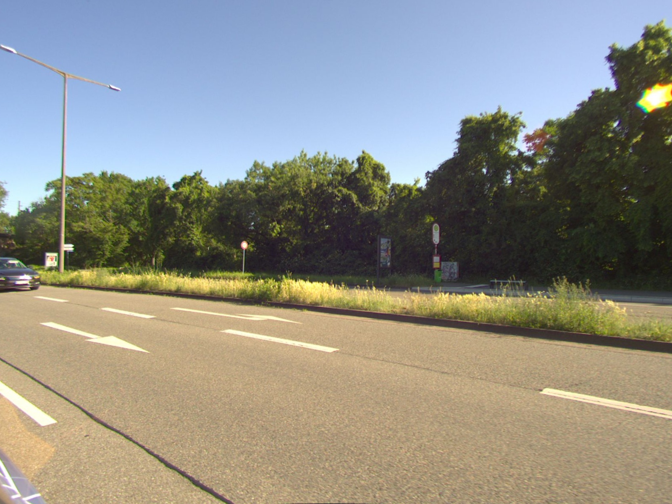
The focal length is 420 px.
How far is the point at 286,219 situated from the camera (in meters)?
35.1

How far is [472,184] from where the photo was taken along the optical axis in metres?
31.9

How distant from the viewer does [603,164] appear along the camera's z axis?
22873 millimetres

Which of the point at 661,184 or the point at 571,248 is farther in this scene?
the point at 571,248

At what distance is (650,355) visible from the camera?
6716mm

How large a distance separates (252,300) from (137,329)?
4.01m

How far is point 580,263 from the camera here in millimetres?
24382

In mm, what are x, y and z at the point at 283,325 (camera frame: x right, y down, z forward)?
(-1382, 1859, 10932)

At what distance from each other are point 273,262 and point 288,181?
809 cm

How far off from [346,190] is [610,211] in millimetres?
22291

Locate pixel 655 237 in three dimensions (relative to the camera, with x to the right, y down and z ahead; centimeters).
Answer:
(1661, -76, 2200)

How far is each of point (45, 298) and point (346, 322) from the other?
17047 mm

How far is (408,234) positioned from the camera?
3083cm

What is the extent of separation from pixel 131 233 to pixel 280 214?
37116mm

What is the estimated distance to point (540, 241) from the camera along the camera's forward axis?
84.2ft

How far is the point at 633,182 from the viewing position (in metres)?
21.9

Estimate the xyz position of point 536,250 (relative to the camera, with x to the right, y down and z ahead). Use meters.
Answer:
(12.19, -0.11, 25.65)

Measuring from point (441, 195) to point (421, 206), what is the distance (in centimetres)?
215

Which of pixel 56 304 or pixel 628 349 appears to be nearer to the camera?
pixel 628 349

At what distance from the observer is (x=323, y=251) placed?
40.0m

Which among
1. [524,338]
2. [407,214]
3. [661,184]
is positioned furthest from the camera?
[407,214]

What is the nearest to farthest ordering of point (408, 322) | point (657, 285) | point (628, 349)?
point (628, 349)
point (408, 322)
point (657, 285)

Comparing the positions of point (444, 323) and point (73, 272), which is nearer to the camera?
point (444, 323)
